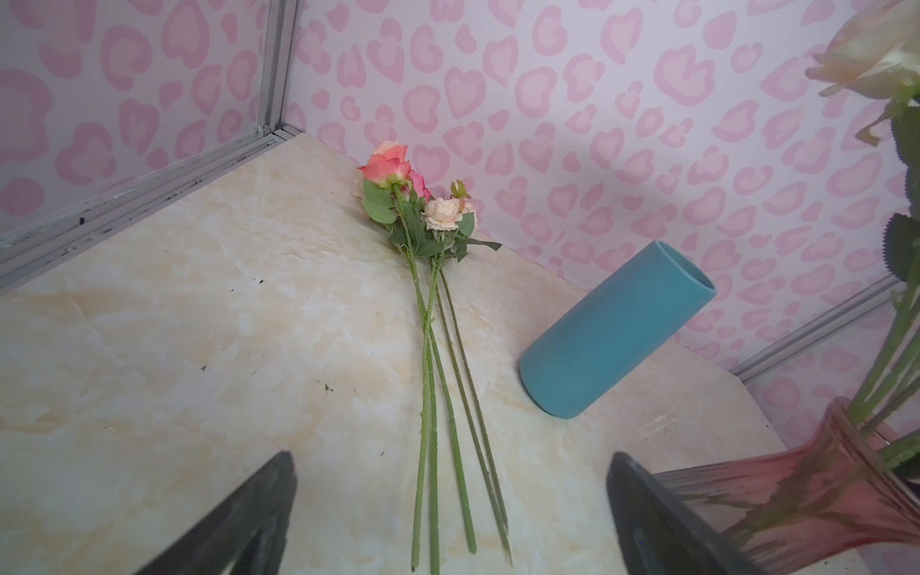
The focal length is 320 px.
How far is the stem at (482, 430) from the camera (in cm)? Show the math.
Actual size ≈ 28.8 cm
Edges: (443, 274), (507, 527)
Apparent size = √((507 − 443)² + (527 − 274)²) = 261 px
Depth = focal length × actual size ÷ apparent size = 320 × 28.8 ÷ 261 = 35.3 cm
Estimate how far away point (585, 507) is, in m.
0.340
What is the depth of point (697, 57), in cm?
49.7
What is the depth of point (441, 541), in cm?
25.7
